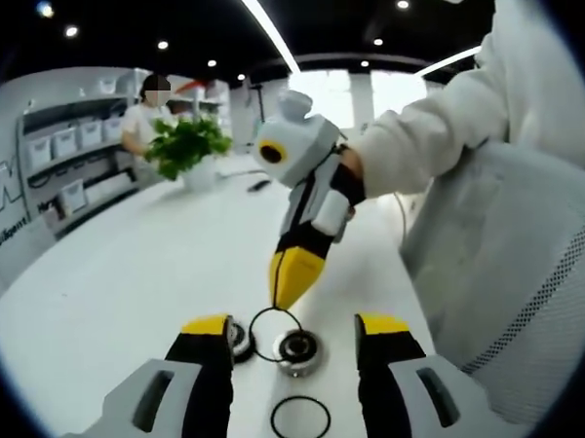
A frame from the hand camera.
**Question:** Is the separation between the round metal wheel at (295, 346) and the camera under 0.07 meters?
**Answer:** no

**Question:** Determine the distance from the round metal wheel at (295, 346) to pixel (290, 359).
**Answer:** around 0.013 meters

**Question:** How far off is pixel (348, 250) from whoever took this picture?
**Answer:** around 0.299 meters

